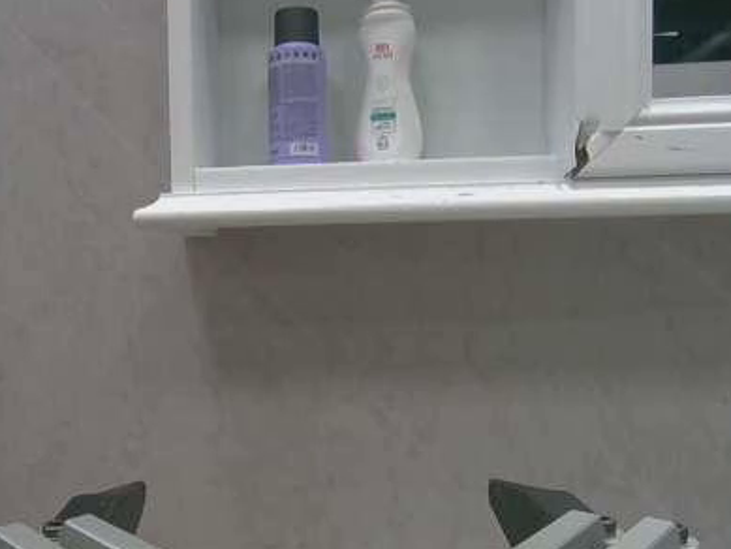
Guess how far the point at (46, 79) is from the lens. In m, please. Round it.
Estimated at 0.63 m.
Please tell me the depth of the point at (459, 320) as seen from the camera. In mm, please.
I'd say 618 mm.
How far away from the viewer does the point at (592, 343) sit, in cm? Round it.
62 cm from the camera.
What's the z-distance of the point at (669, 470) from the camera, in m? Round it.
0.62 m.
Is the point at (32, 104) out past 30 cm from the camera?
yes
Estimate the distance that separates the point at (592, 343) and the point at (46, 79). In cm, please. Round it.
Approximately 51 cm.
